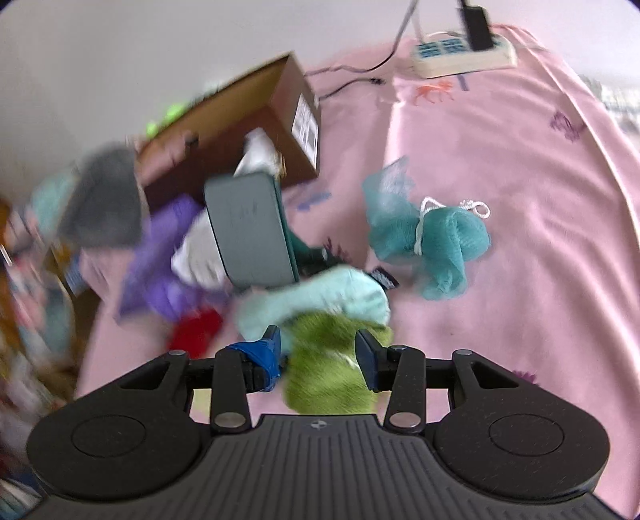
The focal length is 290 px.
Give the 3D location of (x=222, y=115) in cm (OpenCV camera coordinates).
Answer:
(-16.9, -25.3, 45.8)

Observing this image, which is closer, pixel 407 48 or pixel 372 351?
pixel 372 351

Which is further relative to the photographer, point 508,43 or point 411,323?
point 508,43

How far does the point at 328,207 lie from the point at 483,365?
9.70 inches

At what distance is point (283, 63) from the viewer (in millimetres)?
383

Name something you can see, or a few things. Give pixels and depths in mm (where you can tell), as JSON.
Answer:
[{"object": "white cord", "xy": [419, 230]}, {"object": "pale mint cloth", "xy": [320, 300], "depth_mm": 177}, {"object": "fuzzy olive green soft toy", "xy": [328, 372], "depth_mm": 172}]

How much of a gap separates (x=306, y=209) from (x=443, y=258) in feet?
0.559

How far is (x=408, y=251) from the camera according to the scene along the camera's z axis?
20.7cm

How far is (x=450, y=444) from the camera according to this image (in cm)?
4.6

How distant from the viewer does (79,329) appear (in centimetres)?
99.4

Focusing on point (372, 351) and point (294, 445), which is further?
point (372, 351)

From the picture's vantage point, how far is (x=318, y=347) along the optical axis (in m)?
0.179

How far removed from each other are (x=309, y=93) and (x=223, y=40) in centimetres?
37.6

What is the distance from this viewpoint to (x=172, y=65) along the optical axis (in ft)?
1.937

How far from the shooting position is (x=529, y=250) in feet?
0.600

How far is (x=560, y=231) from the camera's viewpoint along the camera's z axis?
175mm

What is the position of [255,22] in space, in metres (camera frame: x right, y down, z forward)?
(-0.141, -0.528, 0.493)

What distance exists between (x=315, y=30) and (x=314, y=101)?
27.6 centimetres
